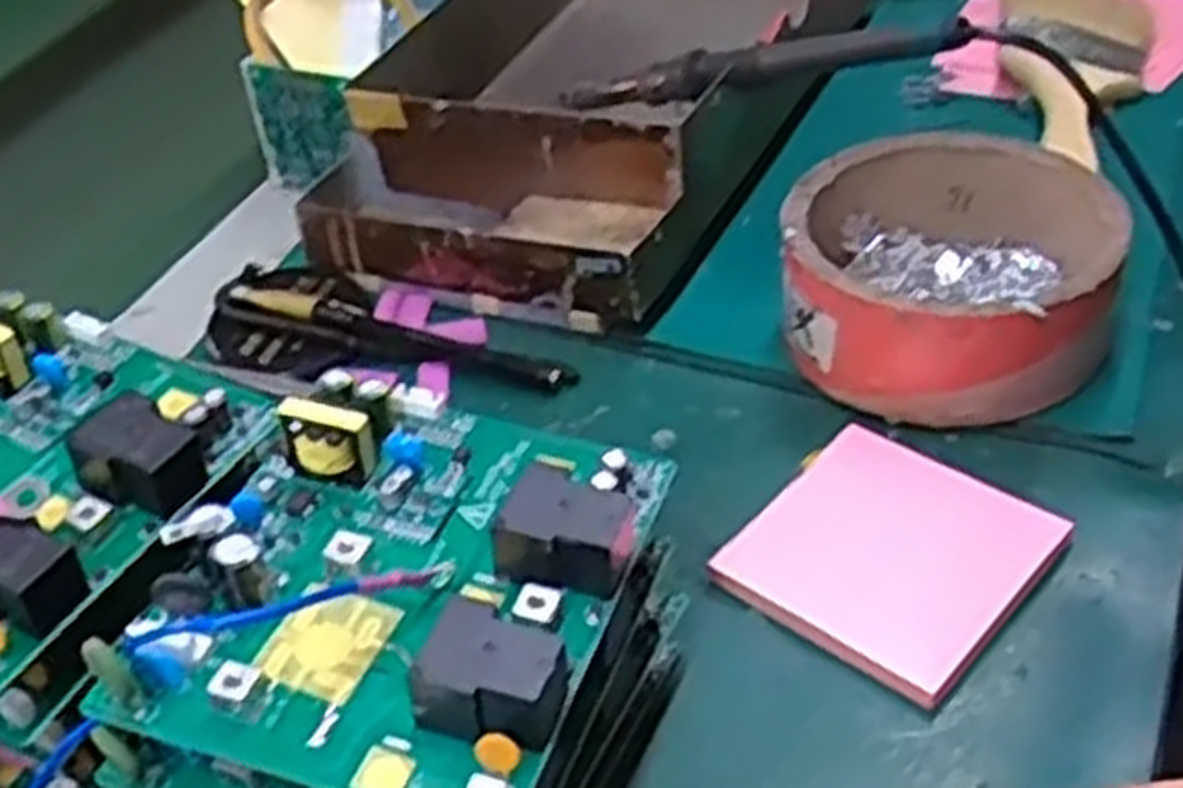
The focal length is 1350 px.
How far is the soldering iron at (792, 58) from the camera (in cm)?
56.3
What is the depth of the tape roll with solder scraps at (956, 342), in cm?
51.6
